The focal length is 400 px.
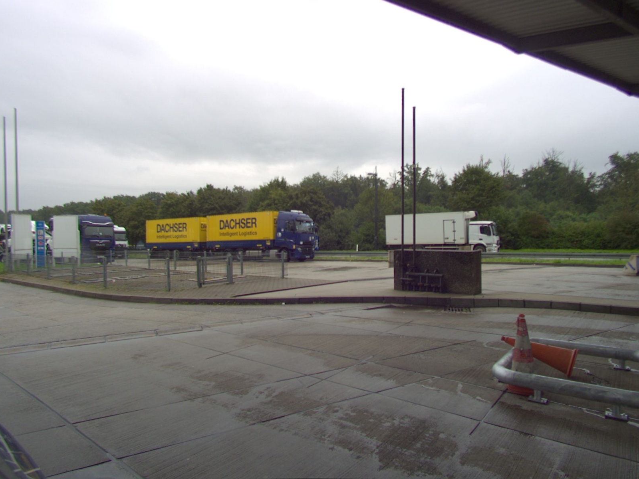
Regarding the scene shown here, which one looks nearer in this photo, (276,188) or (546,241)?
(546,241)

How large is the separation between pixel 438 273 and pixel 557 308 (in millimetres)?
2639

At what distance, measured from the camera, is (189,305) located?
9.60 m

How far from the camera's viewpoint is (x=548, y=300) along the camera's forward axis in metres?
8.56

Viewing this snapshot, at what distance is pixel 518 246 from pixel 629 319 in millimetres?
37365

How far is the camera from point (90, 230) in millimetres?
29203

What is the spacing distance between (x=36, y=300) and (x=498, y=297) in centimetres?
1233

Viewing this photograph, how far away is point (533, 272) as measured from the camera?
18695 mm

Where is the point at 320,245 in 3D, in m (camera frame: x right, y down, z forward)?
(0.12, 0.72, 50.56)

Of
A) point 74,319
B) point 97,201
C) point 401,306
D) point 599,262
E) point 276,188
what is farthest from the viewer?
point 97,201

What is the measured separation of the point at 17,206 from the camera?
983 inches

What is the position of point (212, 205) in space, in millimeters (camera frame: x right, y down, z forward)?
(-15836, -4914, 58614)

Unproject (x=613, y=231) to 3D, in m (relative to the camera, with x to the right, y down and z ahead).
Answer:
(26.65, -0.68, 36.46)

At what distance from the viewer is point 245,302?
31.4ft

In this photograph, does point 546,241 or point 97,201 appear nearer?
point 546,241

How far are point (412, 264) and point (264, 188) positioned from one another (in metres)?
46.3

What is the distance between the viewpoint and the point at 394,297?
9516mm

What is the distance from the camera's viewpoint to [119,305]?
394 inches

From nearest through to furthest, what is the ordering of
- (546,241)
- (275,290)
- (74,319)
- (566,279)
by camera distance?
(74,319) → (275,290) → (566,279) → (546,241)

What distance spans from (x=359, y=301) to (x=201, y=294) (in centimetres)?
430

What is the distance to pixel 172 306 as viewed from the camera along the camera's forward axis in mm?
9729

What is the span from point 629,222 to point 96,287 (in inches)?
1636

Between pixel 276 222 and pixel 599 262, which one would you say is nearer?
pixel 599 262
